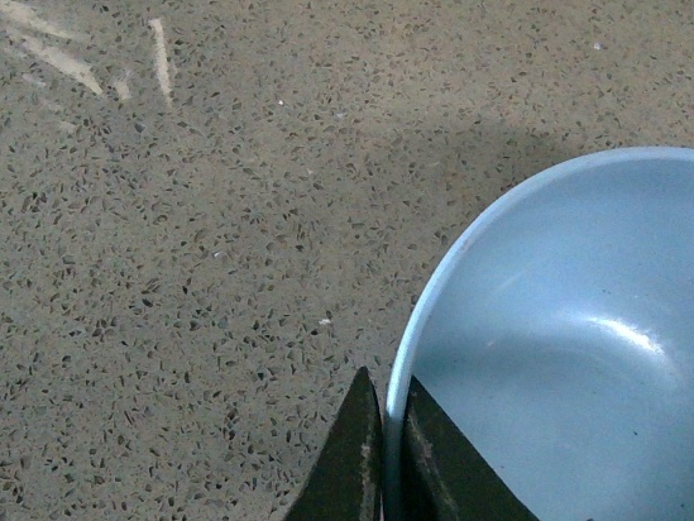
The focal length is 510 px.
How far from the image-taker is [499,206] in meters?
0.096

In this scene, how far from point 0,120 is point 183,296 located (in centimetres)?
8.6

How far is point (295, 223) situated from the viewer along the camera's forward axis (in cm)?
16.4

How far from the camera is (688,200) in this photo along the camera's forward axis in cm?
11.6

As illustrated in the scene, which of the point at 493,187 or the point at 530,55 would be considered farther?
the point at 530,55

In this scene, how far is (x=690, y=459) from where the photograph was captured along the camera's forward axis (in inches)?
5.12

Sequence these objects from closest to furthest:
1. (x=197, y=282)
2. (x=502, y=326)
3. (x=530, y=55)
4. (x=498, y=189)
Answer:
1. (x=502, y=326)
2. (x=197, y=282)
3. (x=498, y=189)
4. (x=530, y=55)

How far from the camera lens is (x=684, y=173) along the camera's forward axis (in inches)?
4.26

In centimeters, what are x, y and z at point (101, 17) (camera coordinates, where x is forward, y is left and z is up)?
(18.1, 8.8, 8.7)

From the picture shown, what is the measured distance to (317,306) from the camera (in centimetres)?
15.6

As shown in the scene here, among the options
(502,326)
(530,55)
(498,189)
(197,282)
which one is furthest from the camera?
(530,55)

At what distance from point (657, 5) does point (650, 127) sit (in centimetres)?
6.4

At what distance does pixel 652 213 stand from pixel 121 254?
145 mm

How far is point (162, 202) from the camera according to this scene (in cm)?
16.0

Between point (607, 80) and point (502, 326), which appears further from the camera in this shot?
point (607, 80)

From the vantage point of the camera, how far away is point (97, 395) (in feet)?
0.451

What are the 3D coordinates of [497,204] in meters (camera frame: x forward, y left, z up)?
(0.096, -0.028, 0.011)

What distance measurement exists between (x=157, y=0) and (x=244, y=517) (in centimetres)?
17.9

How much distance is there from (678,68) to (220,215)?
19.2 centimetres

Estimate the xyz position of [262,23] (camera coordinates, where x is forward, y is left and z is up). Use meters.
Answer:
(0.190, 0.032, 0.088)

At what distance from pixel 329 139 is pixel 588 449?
4.86 inches

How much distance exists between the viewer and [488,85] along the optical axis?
0.194 metres
